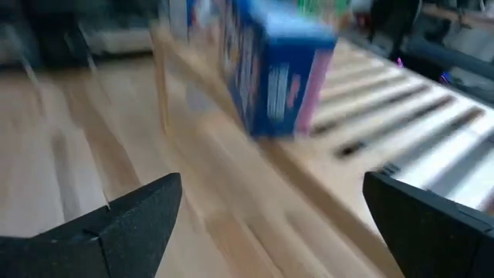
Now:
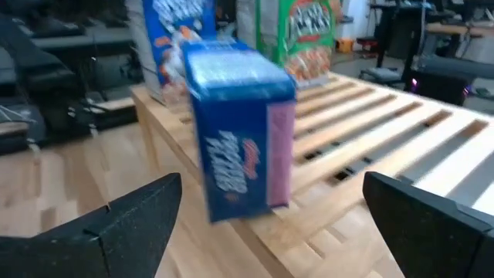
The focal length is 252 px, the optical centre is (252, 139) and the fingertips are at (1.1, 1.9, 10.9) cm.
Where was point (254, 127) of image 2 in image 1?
[302, 66]
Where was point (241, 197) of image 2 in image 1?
[278, 119]
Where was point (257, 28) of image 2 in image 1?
out of view
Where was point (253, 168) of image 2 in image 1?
[292, 99]
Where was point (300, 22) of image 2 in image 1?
out of view
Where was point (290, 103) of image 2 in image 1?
[331, 52]
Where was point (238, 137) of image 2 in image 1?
[290, 72]
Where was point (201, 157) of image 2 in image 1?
[259, 83]
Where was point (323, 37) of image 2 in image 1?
[338, 4]
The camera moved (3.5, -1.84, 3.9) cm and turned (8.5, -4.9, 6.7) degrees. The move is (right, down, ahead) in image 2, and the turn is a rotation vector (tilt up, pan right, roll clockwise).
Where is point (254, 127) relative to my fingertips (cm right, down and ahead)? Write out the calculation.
Match in image 1: (302, 66)
Lens distortion: small
Corrected for the turn = (302, 66) rotated by (-8.5, 4.9, -6.7) degrees = (316, 98)
Disparity in x = 316 - 254 = 62 px
Pixels from centre = 316 - 252 = 64 px
Depth = (focal length * move right - pixels from centre * move ahead) / disparity = (252 * 3.5 - 64 * 3.9) / 62 = (882 - 249.6) / 62 = 632.4 / 62 = 10.2 cm
Right of the camera = (x - centre x) * depth / focal length = (254 - 252) * 10.2 / 252 = 0.1 cm
Down from the camera = (y - centre y) * depth / focal length = (127 - 139) * 10.2 / 252 = -0.5 cm
Offset = (right, down, depth) - fingertips = (0.1, -0.5, 10.2) - (1.1, 1.9, 10.9) = (-1.0, -2.4, -0.7) cm
Between the fingers? no
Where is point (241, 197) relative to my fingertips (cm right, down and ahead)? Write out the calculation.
Match in image 1: (278, 119)
Lens distortion: small
Corrected for the turn = (278, 119) rotated by (-8.5, 4.9, -6.7) degrees = (300, 152)
Disparity in x = 300 - 241 = 59 px
Pixels from centre = 300 - 252 = 48 px
Depth = (focal length * move right - pixels from centre * move ahead) / disparity = (252 * 3.5 - 48 * 3.9) / 59 = (882 - 187.2) / 59 = 694.8 / 59 = 11.8 cm
Right of the camera = (x - centre x) * depth / focal length = (241 - 252) * 11.8 / 252 = -0.5 cm
Down from the camera = (y - centre y) * depth / focal length = (197 - 139) * 11.8 / 252 = 2.7 cm
Offset = (right, down, depth) - fingertips = (-0.5, 2.7, 11.8) - (1.1, 1.9, 10.9) = (-1.6, 0.8, 0.9) cm
Between the fingers? maybe
